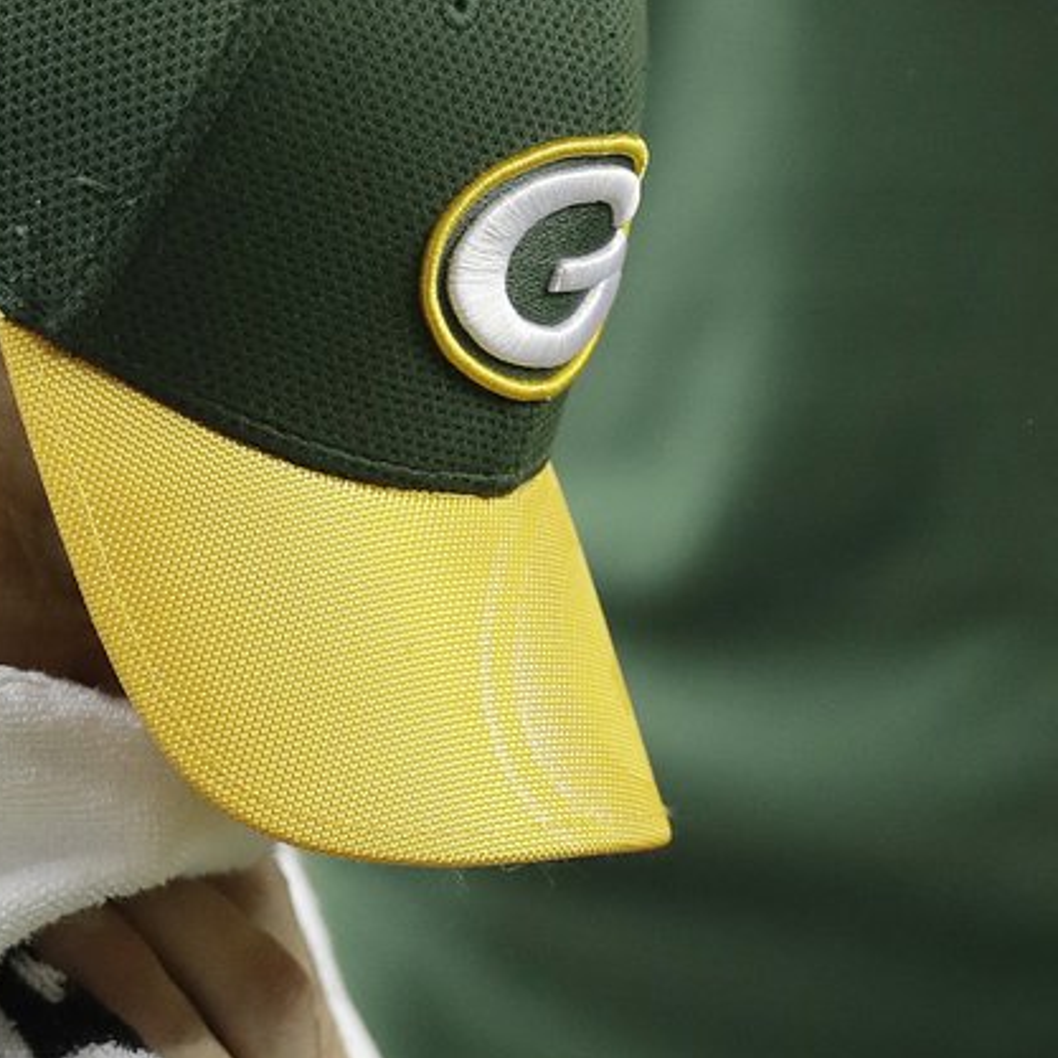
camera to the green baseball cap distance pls 0.94 metres
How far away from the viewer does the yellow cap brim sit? 0.98 metres
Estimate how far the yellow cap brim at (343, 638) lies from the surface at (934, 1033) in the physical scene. 0.45 metres
